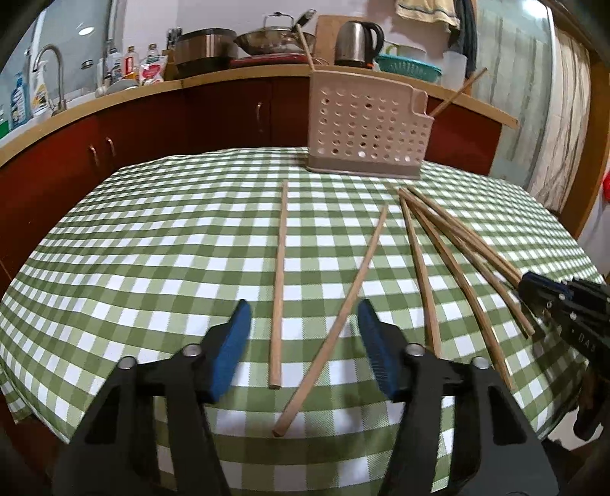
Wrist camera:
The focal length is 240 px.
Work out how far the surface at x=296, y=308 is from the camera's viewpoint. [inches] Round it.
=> Around 6 in.
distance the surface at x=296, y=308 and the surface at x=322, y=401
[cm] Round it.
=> Around 6 cm, point to point.
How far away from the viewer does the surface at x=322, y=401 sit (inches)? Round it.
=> Around 4 in.
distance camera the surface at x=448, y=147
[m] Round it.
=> It's 0.57 m away.
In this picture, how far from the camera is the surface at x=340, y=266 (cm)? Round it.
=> It's about 18 cm away.
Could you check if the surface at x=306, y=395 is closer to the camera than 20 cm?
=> yes
